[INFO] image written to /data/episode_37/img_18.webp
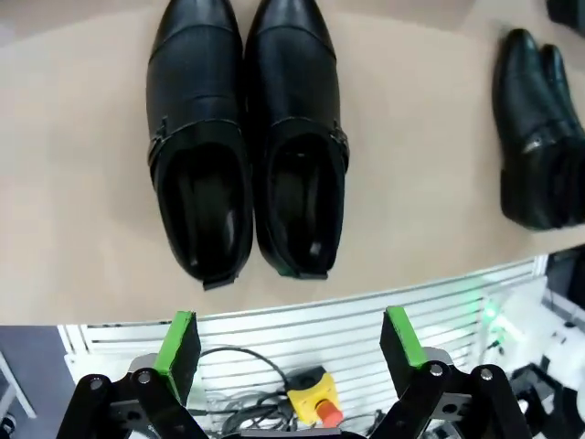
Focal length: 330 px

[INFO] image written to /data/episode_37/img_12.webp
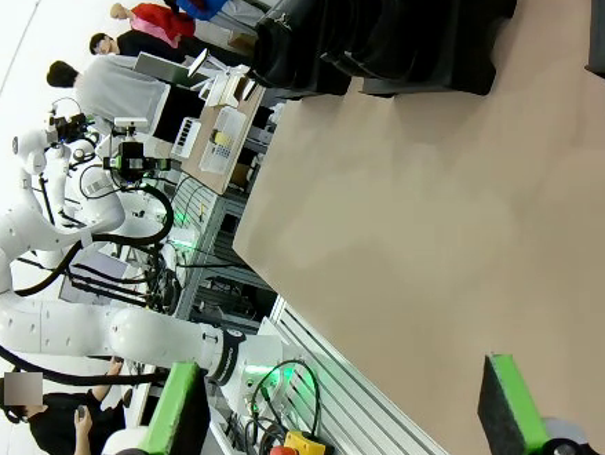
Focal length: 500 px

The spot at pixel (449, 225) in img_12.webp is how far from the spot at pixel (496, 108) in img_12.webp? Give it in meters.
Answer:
Roughly 0.153 metres
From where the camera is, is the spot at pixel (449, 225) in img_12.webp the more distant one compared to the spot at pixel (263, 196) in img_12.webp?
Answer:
No
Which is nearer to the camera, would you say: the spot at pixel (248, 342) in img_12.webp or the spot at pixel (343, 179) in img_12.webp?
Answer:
The spot at pixel (343, 179) in img_12.webp
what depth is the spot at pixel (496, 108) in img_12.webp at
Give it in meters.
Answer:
Roughly 0.552 metres
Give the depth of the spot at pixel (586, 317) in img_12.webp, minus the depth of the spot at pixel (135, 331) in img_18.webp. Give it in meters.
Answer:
-0.101 metres
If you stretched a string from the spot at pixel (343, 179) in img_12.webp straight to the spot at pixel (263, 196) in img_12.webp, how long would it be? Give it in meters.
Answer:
Roughly 0.354 metres
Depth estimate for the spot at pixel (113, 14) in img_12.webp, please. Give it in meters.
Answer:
Roughly 3.239 metres
